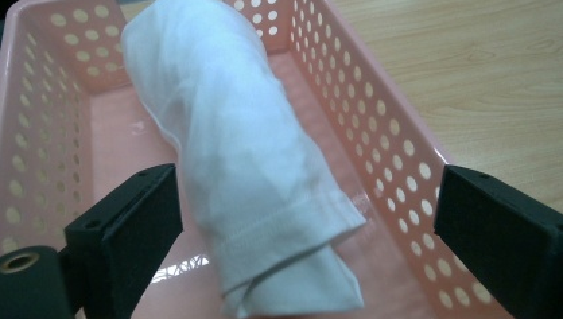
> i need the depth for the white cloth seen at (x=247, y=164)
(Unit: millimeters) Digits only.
134
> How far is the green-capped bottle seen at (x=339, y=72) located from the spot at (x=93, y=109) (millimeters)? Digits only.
not in view
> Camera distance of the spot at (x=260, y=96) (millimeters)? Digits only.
153
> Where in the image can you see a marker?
no marker in this image
